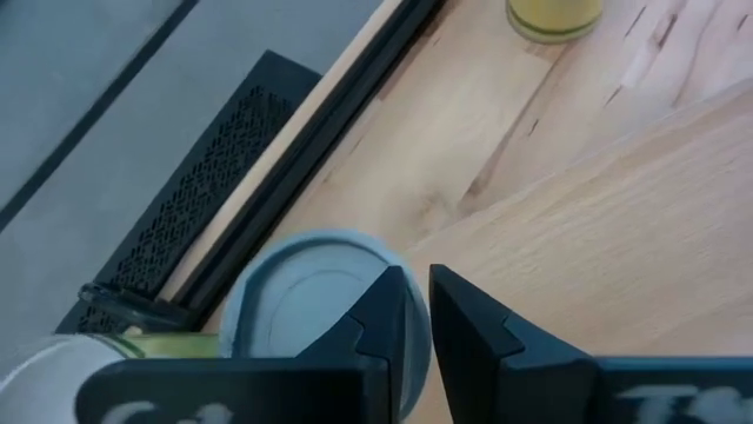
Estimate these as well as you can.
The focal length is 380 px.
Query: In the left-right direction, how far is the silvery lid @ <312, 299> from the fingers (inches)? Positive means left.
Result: +1.2
